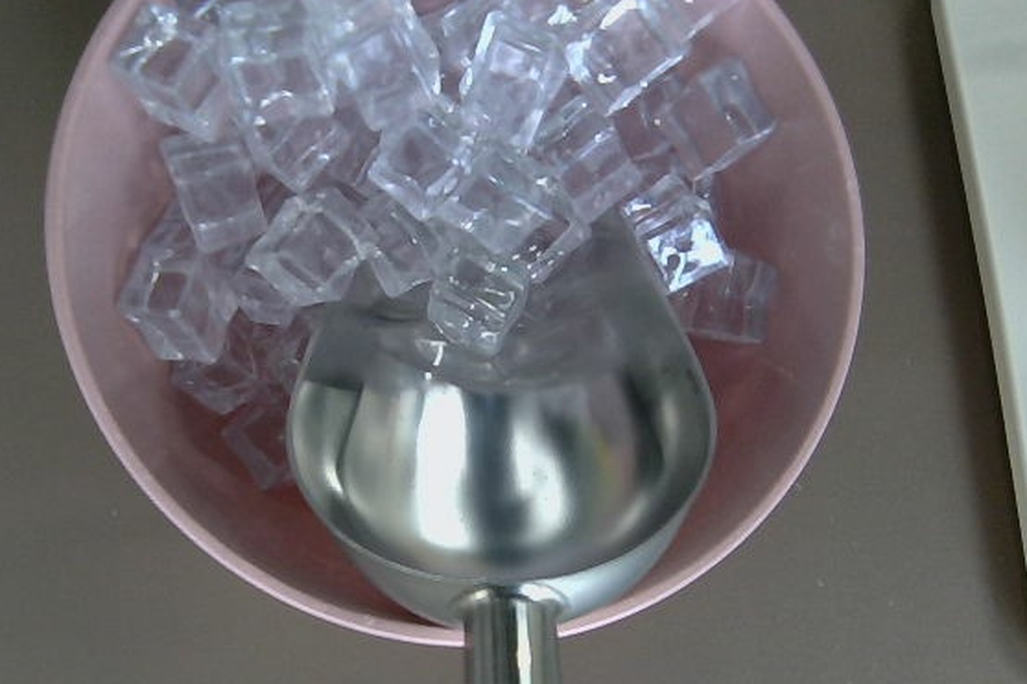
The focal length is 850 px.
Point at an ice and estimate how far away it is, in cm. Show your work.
Location: (212, 176)
Opposite edges: (201, 141), (237, 242)
Size in the image = sqrt((237 - 201)**2 + (242 - 141)**2) = 107 px
Real size ~ 2.7 cm
Distance = focal length * real size / size in the image = 850 * 2.7 / 107 = 21.4 cm
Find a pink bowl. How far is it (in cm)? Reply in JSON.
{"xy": [790, 198], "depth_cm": 23.8}
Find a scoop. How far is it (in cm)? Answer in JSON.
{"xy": [504, 498], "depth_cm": 14.4}
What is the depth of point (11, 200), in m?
0.283
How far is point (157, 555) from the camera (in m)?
0.279
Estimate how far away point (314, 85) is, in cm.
21.7
